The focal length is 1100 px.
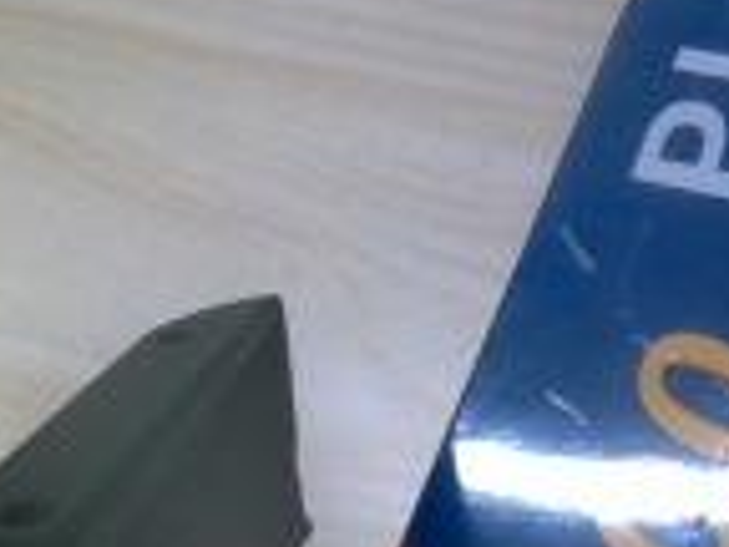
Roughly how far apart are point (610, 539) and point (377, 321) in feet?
0.270

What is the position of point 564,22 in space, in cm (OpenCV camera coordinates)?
(3.4, -4.3, 18.6)

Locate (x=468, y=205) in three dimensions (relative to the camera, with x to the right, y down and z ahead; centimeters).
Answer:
(1.7, -1.1, 17.8)

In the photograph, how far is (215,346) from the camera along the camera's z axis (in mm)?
92

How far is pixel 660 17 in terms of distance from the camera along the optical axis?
0.386 ft

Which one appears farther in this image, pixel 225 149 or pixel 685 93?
pixel 225 149

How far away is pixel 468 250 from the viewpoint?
0.175 metres

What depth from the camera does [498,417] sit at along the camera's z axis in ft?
0.347

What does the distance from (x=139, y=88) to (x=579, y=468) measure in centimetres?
13.2

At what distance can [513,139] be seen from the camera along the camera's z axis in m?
0.180

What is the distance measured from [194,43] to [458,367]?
0.081 metres

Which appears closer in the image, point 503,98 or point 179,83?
point 503,98

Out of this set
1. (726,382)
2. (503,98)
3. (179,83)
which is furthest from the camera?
(179,83)

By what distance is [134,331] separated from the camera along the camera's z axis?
0.617 ft

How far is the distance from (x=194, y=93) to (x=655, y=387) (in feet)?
0.406

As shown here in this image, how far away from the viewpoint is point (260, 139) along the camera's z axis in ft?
0.641

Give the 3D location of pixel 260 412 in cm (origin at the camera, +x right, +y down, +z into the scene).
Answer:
(-0.8, 1.2, 9.5)

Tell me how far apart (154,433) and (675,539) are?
0.149ft

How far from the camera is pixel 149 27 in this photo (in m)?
0.213

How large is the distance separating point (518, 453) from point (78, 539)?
0.149ft

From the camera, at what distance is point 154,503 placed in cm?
7.6

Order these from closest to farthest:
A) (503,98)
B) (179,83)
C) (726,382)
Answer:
(726,382)
(503,98)
(179,83)
